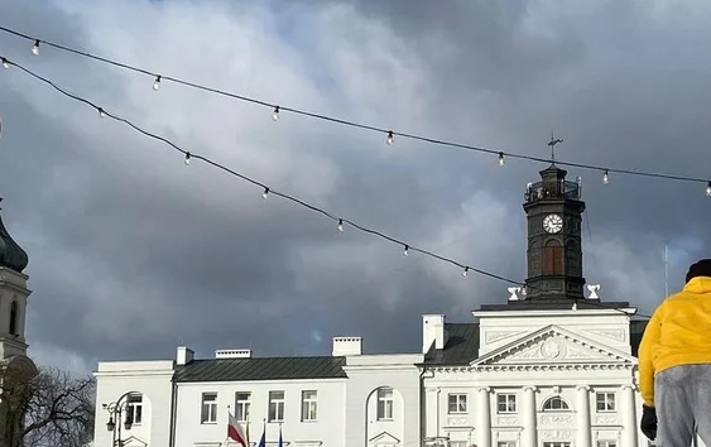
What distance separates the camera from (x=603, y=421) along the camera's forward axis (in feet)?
211

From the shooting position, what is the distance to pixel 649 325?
19.2ft

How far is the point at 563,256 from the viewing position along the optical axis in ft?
255

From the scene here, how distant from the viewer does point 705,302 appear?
5602 millimetres

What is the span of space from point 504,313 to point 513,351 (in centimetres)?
292

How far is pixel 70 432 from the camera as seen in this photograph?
2204 inches

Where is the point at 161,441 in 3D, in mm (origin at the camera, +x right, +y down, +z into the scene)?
(-11429, 12813, 69220)

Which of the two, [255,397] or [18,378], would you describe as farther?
[255,397]

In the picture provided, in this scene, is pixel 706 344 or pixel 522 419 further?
pixel 522 419

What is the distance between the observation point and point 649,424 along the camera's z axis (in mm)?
5541

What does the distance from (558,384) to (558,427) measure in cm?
246

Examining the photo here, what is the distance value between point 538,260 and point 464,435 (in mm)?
17165

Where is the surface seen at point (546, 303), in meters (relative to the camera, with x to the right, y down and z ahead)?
(11.58, 4.85, 70.97)

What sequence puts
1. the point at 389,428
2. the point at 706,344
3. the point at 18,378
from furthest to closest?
the point at 389,428 → the point at 18,378 → the point at 706,344

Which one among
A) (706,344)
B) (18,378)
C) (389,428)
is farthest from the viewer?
(389,428)

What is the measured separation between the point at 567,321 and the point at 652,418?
63.6m

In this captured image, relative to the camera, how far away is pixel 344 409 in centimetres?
6758

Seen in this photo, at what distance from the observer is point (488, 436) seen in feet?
212

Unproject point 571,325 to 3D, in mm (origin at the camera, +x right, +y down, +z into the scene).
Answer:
(12600, 5912, 68019)

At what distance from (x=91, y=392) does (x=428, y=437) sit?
21.5 meters

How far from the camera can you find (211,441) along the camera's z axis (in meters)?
69.0

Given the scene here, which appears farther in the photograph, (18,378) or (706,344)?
(18,378)

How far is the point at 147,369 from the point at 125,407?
2658 millimetres
